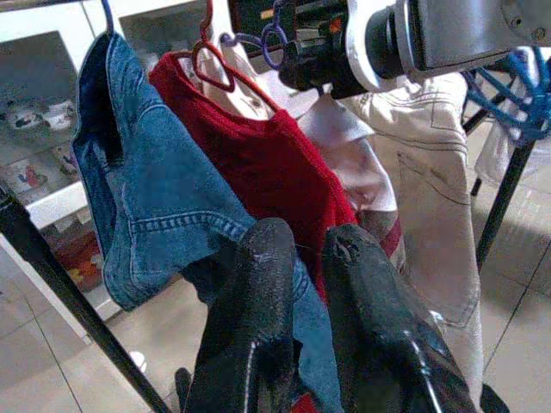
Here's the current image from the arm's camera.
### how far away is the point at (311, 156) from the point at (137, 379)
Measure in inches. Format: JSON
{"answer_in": 19.5}

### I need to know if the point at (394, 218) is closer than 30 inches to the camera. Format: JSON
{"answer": true}

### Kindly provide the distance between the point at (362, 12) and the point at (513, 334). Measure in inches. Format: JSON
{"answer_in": 42.9}

